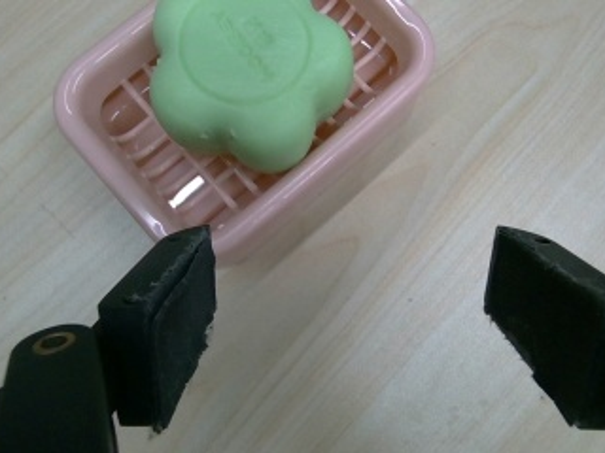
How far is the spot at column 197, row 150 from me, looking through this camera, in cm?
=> 13.3
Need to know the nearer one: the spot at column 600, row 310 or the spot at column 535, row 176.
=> spot at column 600, row 310
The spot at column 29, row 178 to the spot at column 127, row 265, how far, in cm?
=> 5.3
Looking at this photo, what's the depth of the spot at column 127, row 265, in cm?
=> 16.2
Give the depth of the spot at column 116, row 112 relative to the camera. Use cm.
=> 15.2
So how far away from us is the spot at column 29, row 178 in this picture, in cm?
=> 16.5
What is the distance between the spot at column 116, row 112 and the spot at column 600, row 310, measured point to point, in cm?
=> 15.6
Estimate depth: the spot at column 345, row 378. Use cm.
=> 15.9
